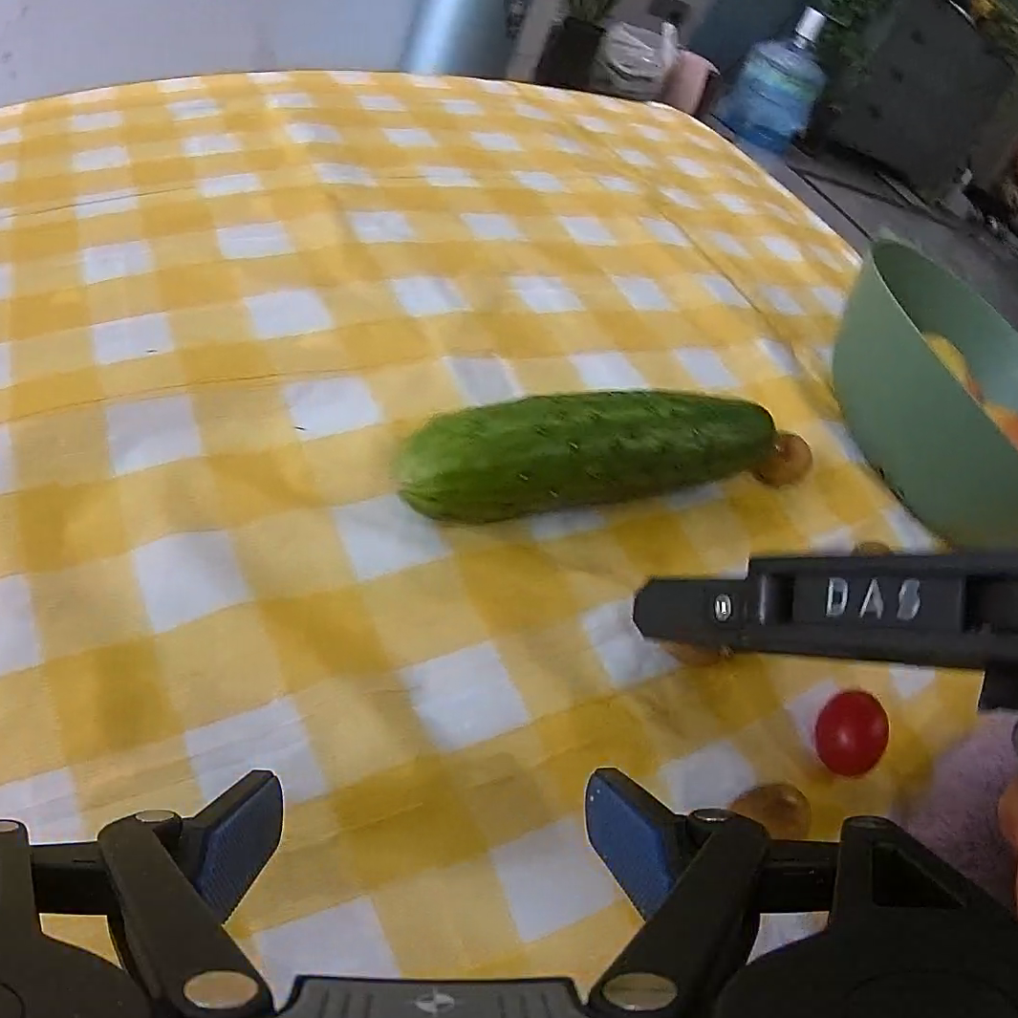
Give the pixel coordinates of a green cucumber.
=> (584, 456)
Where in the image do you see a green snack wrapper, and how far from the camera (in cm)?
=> No green snack wrapper in this image.
Point to a green bowl, then give the depth in cm.
=> (919, 397), 25.3 centimeters
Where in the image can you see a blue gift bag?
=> Blue gift bag not visible.
